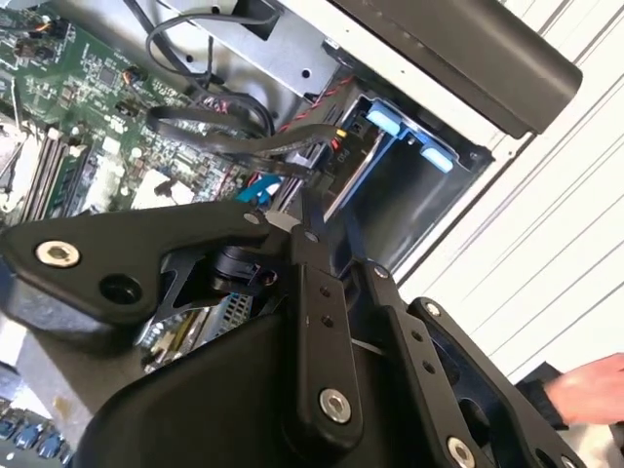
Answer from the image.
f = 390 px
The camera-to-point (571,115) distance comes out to 314 mm.
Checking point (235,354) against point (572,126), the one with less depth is point (235,354).
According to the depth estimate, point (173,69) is 311 mm from the camera.
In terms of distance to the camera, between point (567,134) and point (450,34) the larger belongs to point (567,134).
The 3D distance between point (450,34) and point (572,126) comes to 231 mm.
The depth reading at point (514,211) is 355 mm.
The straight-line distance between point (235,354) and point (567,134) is 353 mm.
